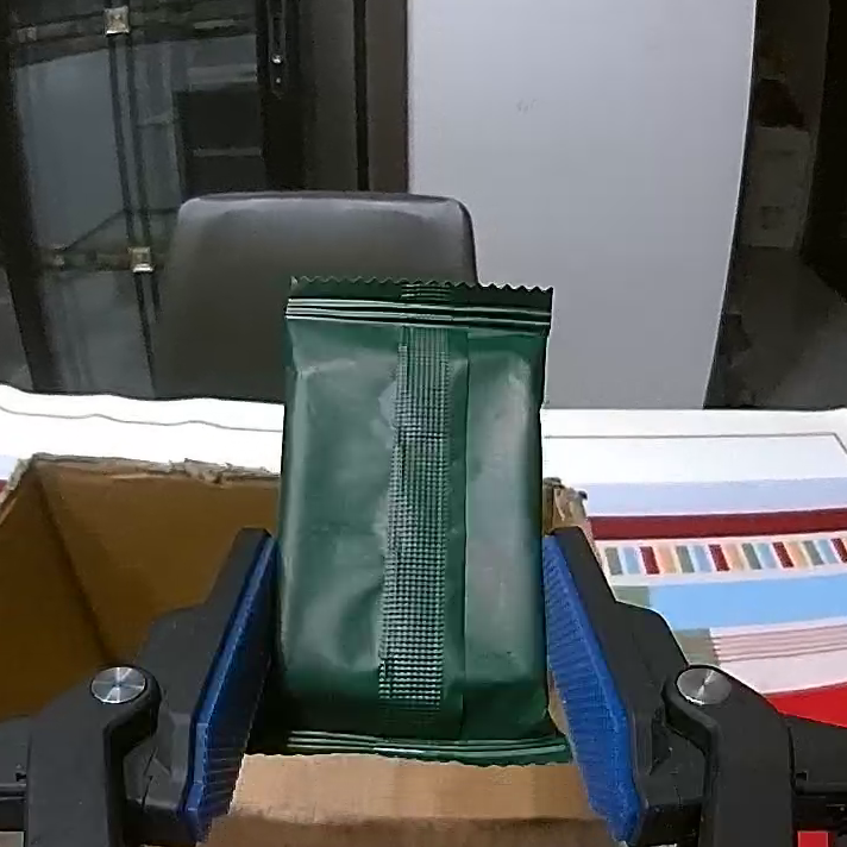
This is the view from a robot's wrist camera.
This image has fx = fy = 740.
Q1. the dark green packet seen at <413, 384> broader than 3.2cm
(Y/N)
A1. Y

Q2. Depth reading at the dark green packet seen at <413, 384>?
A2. 13.0cm

